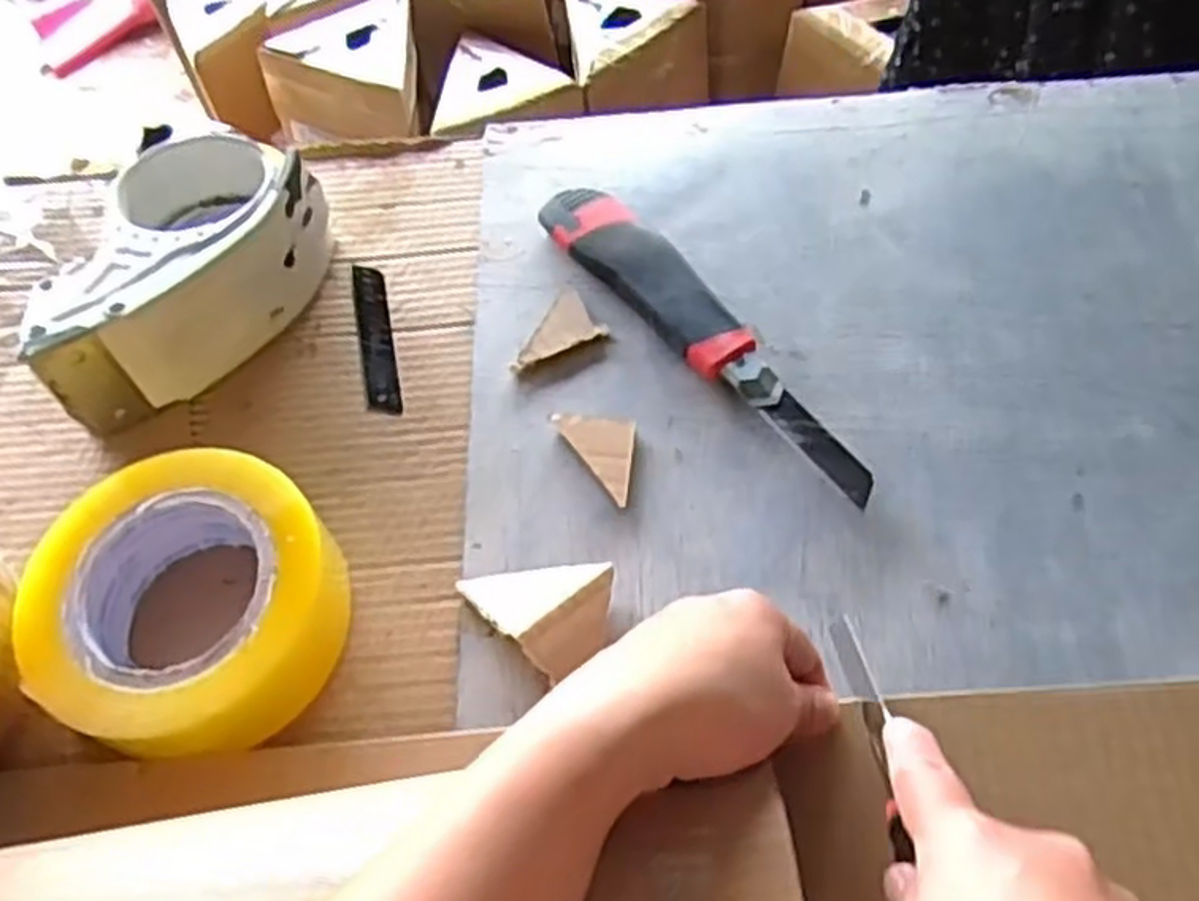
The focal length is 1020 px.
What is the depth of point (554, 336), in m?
0.507
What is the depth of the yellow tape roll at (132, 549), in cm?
43.1
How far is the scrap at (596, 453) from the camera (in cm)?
47.2
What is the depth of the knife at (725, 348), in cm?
49.9
